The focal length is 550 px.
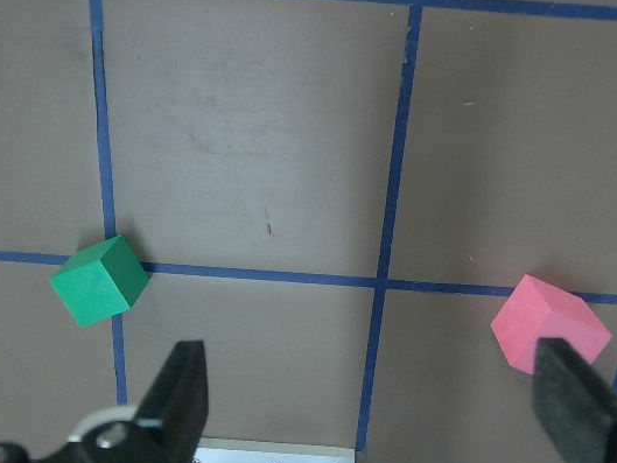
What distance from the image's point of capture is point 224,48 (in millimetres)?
416

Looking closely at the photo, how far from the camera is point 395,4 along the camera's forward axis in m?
0.40

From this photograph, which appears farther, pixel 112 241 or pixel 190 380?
pixel 112 241

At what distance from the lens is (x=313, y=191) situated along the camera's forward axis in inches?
18.04

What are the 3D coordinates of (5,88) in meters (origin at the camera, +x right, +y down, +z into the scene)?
(-0.239, -0.113, 0.436)

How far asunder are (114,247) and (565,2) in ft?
1.32

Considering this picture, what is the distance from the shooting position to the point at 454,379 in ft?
1.73

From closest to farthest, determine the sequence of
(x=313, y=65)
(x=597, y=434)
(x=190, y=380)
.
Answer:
(x=597, y=434) → (x=190, y=380) → (x=313, y=65)

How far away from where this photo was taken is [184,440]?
12.6 centimetres

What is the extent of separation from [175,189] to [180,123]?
57 mm

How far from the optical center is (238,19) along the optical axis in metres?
0.41

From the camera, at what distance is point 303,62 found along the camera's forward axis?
1.367 feet

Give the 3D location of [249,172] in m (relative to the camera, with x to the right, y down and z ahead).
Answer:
(-0.049, -0.049, 0.454)

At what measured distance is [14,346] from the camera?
1.752 ft

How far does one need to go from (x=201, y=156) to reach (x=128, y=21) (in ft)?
0.38

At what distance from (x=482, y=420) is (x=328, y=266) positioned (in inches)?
9.07

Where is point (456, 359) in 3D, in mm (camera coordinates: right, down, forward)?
(141, 122, 517)

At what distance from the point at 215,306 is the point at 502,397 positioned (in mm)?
292

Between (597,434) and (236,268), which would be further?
(236,268)

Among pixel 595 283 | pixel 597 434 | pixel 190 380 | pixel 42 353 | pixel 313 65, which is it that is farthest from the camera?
pixel 42 353

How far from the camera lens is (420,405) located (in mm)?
541

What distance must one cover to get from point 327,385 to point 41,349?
276mm

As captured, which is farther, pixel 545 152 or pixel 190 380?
pixel 545 152
